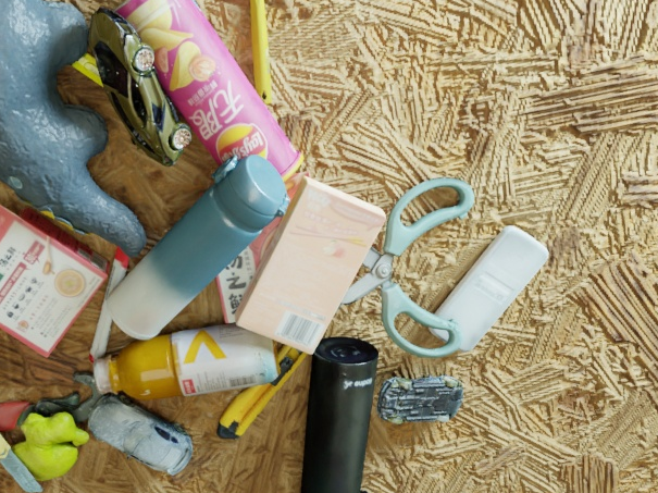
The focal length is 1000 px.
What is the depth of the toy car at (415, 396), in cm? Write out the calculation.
Edge pixels: (377, 400), (463, 398)
Actual size parallel to the image plane ≈ 9.1 cm
Apparent size = √((463 - 377)² + (400 - 398)²) = 86 px
Depth = focal length × actual size / apparent size = 1000 × 9.1 / 86 = 105.8 cm
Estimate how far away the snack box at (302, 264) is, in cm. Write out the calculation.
Edge pixels: (348, 194), (268, 337)
Actual size parallel to the image plane ≈ 15.8 cm
Apparent size = √((348 - 268)² + (337 - 194)²) = 164 px
Depth = focal length × actual size / apparent size = 1000 × 15.8 / 164 = 96.3 cm
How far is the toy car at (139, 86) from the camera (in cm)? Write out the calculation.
Edge pixels: (99, 8), (172, 165)
Actual size parallel to the image plane ≈ 15.4 cm
Apparent size = √((172 - 99)² + (165 - 8)²) = 173 px
Depth = focal length × actual size / apparent size = 1000 × 15.4 / 173 = 89.0 cm
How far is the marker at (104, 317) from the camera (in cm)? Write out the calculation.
Edge pixels: (122, 252), (94, 360)
Actual size parallel to the image plane ≈ 11.5 cm
Apparent size = √((122 - 94)² + (360 - 252)²) = 112 px
Depth = focal length × actual size / apparent size = 1000 × 11.5 / 112 = 102.7 cm
